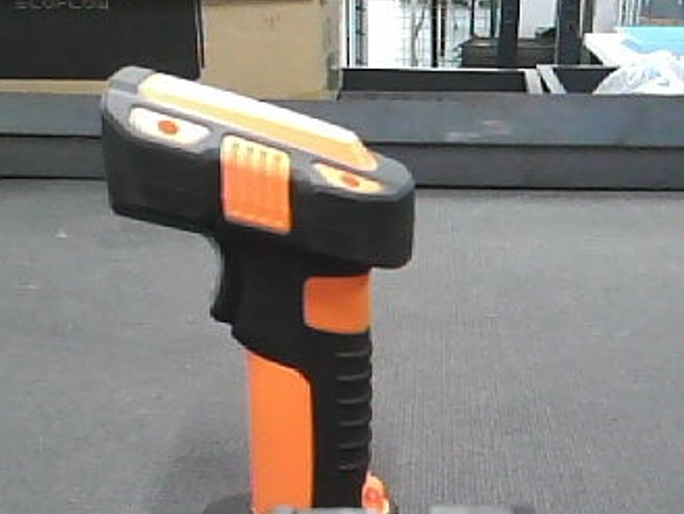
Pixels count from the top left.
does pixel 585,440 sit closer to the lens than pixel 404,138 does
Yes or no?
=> yes
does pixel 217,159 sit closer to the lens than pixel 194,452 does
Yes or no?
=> yes
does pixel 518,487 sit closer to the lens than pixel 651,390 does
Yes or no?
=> yes
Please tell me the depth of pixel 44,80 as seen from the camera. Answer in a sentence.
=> Its depth is about 100 cm.
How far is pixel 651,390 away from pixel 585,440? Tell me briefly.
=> Roughly 7 cm in a straight line.
